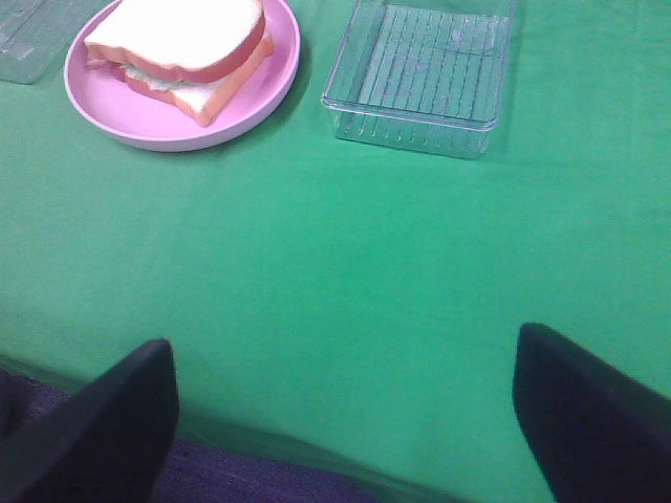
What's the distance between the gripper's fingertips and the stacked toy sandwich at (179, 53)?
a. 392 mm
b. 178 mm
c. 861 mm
a

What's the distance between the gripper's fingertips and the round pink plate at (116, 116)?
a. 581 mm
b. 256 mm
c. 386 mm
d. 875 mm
c

